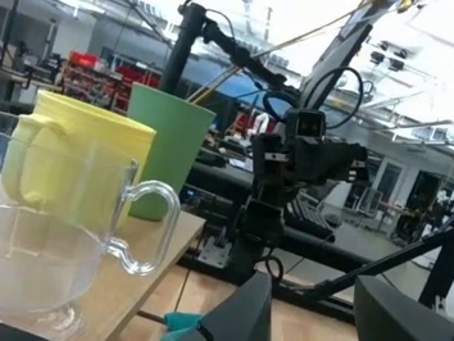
approach-axis distance from the jaw tips to the handle seen at <140, 268> (centimeters)	8.7
the green cup ahead of fingertips along the tool axis (centimeters)	33.5
shift to point the gripper at the yellow mug (centimeters; use signs: + is right and down)	(-14.5, -1.8)
the yellow mug approach-axis distance ahead of gripper (centimeters)	17.5
hand lateral shift for the green cup (centimeters; count right as positive)	-11.0
the handle seen at <140, 268> left or right of hand	left
